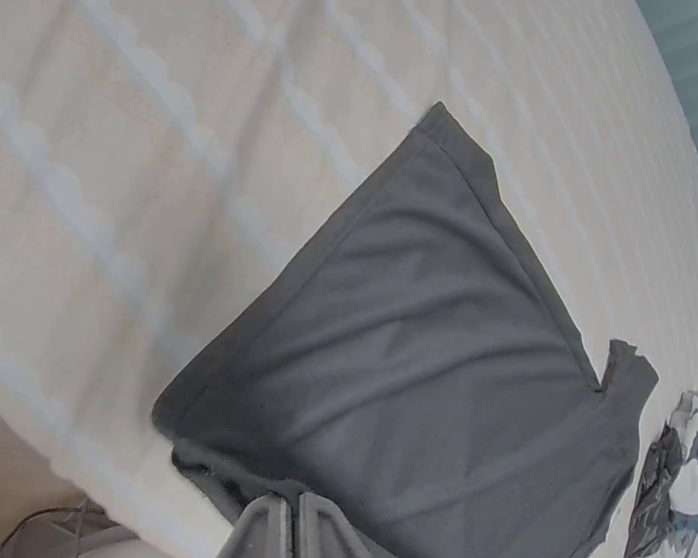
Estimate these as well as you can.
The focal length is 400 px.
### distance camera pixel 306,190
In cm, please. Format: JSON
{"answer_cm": 23.8}

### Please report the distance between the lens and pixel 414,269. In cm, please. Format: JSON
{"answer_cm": 27.4}

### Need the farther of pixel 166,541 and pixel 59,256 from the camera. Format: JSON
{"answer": "pixel 166,541"}

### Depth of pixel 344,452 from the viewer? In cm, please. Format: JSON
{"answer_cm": 23.9}

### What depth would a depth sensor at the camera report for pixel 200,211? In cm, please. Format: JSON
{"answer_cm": 19.9}

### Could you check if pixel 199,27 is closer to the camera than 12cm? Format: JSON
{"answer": false}

